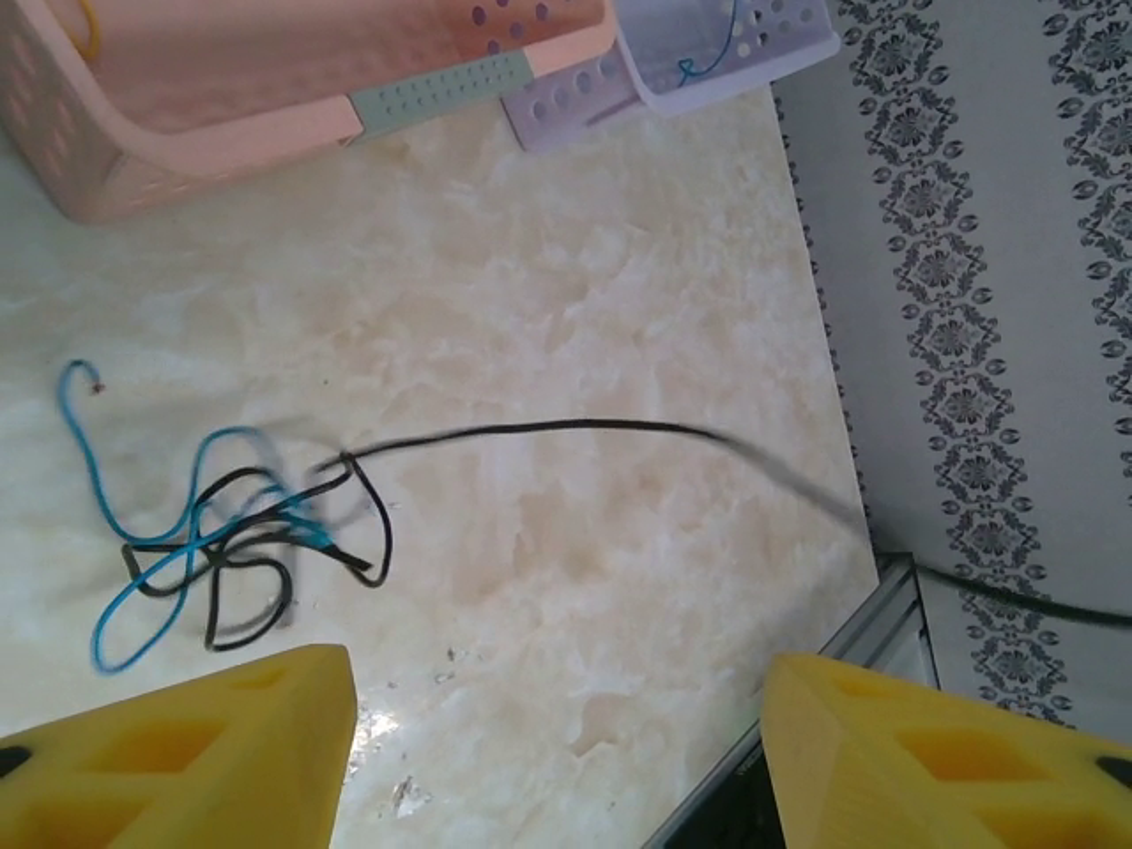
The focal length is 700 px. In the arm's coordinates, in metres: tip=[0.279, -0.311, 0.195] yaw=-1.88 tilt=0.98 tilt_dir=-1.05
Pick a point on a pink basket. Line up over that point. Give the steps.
Pink basket: pixel (202, 92)
Spot straight below the gripper: (152, 617)
Offset right in the picture ≈ -0.007 m (measured in the arm's xy plane; from this camera angle, the point appears right of the landing spot)
Offset up in the picture ≈ 0.179 m
Picture right, in the arm's axes = (cos(yaw), sin(yaw)) = (cos(-1.88), sin(-1.88)) = (-0.304, -0.953)
Picture up, in the arm's axes = (-sin(yaw), cos(yaw)) = (0.953, -0.304)
Move = offset right × picture right + offset up × picture up = -0.007 × (-0.304, -0.953) + 0.179 × (0.953, -0.304) = (0.173, -0.048) m
Goal = tip + move = (0.279, -0.311) + (0.173, -0.048) = (0.452, -0.359) m
Length of the move = √(0.173² + (-0.048)²) = 0.180 m
Lined up before the move (within 0.02 m)? 0.180 ≥ 0.02, so no
